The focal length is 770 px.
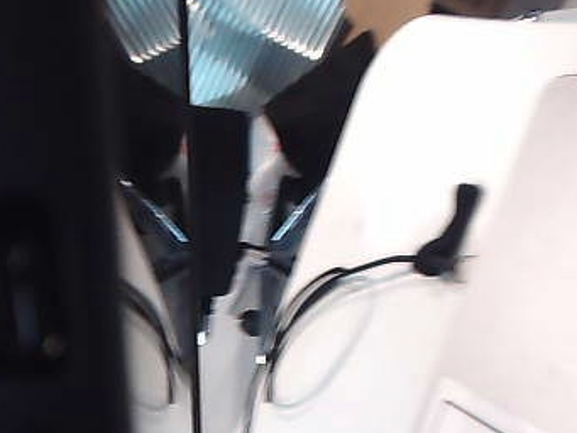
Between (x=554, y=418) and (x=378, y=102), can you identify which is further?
(x=378, y=102)

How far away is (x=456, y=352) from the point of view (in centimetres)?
32.9

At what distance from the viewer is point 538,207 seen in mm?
314

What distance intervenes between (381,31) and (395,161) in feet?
4.742

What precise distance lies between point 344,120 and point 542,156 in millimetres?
1593

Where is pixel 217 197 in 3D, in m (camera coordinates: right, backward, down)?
(-0.148, -1.599, -0.041)

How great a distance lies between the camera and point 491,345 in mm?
311

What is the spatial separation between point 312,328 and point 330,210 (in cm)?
8.2

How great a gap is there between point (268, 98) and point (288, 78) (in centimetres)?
8.3

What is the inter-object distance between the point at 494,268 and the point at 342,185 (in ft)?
0.645

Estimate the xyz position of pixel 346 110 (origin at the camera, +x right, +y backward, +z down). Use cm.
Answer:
(13.7, -189.4, -25.3)

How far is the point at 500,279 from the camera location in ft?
1.050

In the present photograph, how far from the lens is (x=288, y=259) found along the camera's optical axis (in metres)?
1.859

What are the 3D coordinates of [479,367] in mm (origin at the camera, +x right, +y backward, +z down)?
(77, -313, 61)

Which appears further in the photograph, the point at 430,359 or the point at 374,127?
the point at 374,127

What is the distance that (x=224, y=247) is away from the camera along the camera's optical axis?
1573 mm

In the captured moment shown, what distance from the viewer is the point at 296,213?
1.913 m

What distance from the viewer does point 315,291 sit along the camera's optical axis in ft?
1.617

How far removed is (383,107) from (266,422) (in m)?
0.215

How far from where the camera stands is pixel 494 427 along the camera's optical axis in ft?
0.968

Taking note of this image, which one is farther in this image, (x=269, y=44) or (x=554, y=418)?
(x=269, y=44)

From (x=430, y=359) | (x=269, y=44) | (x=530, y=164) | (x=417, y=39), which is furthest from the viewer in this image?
(x=269, y=44)

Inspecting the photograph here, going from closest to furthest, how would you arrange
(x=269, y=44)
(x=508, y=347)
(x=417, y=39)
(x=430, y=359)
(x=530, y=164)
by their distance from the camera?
(x=508, y=347) → (x=530, y=164) → (x=430, y=359) → (x=417, y=39) → (x=269, y=44)
